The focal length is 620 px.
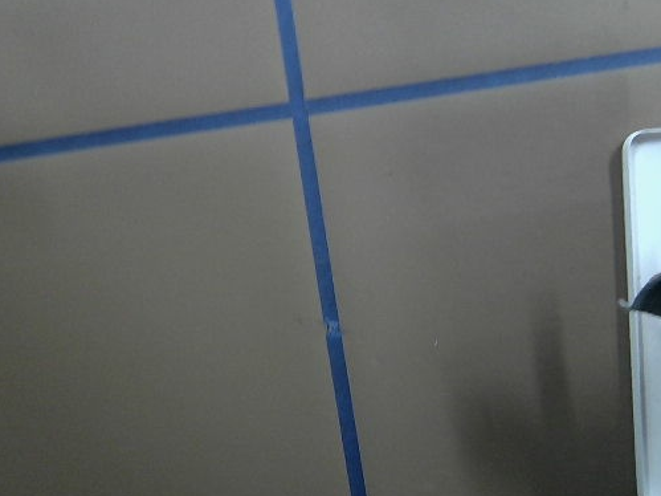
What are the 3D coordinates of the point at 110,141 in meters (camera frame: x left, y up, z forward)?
(0.138, 0.067, 0.391)

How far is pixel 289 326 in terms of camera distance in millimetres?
399

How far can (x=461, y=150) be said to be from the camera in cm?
38.8

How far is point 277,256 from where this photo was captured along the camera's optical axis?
15.55 inches

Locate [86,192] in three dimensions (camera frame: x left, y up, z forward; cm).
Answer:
(15.3, 3.5, 39.3)

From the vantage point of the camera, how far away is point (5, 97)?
39.0 cm

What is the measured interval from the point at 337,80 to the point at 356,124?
1.18 inches

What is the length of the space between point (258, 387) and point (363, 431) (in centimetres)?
7.4

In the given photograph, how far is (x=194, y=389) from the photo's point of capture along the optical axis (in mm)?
403

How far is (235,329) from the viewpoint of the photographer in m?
0.399

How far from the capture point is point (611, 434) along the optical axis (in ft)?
1.313

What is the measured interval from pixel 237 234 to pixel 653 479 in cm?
31.6

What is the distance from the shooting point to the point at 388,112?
387mm

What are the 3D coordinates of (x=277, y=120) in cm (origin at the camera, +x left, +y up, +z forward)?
(3.3, 8.1, 38.8)

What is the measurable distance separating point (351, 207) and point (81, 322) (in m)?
0.187

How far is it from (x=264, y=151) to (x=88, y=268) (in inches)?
5.27

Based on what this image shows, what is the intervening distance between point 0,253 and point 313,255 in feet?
0.647

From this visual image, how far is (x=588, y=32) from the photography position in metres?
0.380
